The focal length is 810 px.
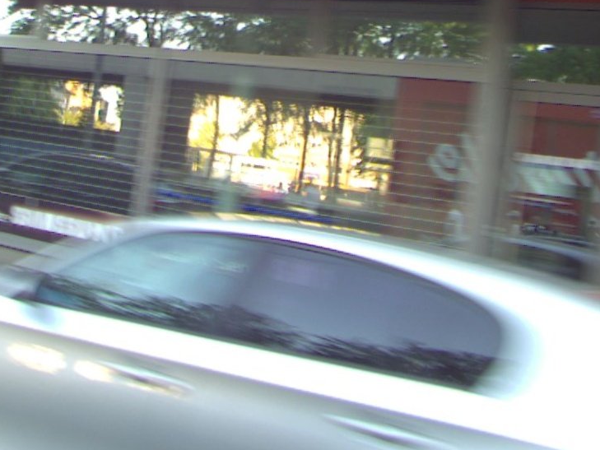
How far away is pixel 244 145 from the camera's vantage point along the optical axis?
8073 mm

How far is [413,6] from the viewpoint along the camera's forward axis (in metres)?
8.21

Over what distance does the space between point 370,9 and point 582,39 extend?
2.16m

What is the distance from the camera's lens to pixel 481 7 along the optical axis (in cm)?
810

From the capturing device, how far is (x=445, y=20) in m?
8.42

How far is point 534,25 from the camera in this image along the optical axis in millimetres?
8871

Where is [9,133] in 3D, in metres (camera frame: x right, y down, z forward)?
(-12.23, -3.66, 32.63)

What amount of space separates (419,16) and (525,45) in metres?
1.56

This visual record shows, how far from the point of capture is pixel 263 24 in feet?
27.1

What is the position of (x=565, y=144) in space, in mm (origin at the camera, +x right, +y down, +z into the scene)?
(3623, -1118, 12132)

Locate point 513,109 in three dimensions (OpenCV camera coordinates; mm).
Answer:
(1806, -980, 7421)

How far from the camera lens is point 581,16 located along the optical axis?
7.47 m

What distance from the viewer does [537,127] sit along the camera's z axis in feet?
40.2

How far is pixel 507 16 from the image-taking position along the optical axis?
7.05 meters
